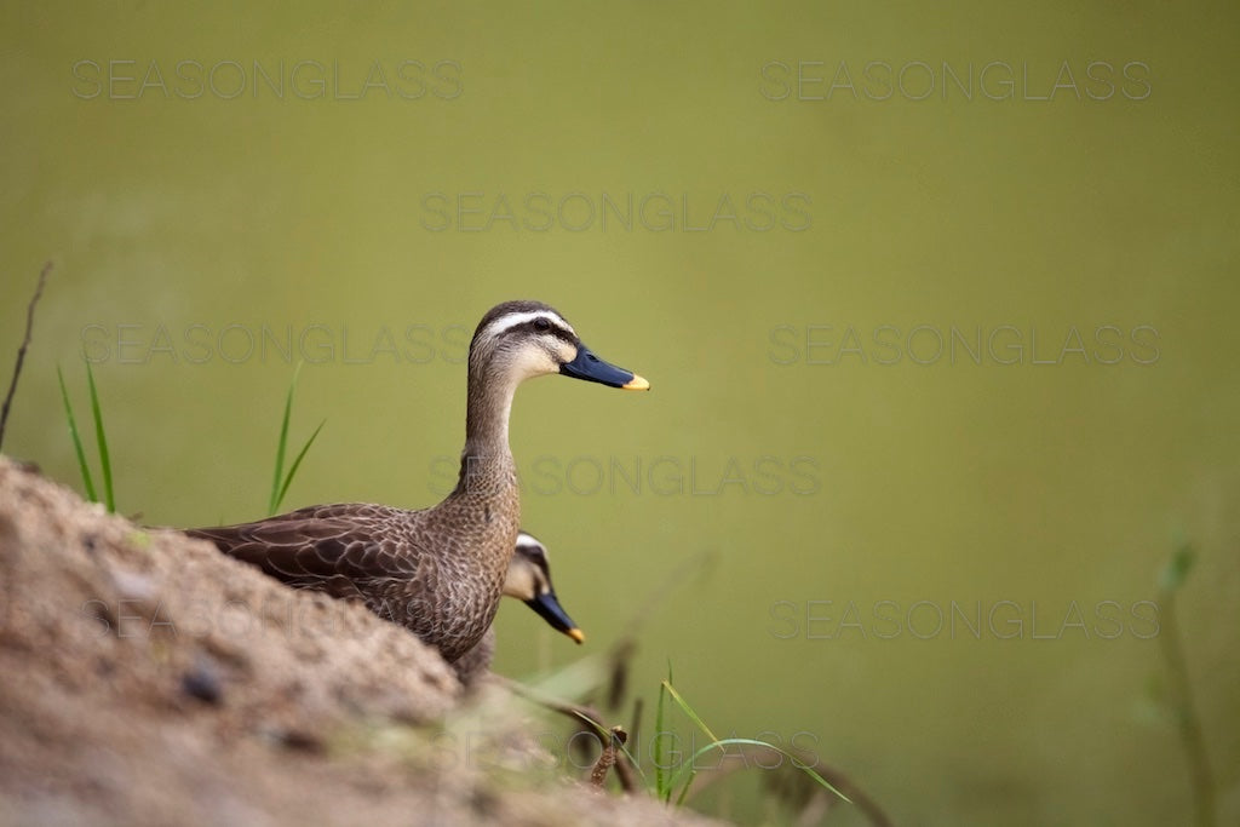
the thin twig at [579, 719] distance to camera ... 1.14 m.
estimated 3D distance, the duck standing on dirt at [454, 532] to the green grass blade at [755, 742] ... 0.23 m.
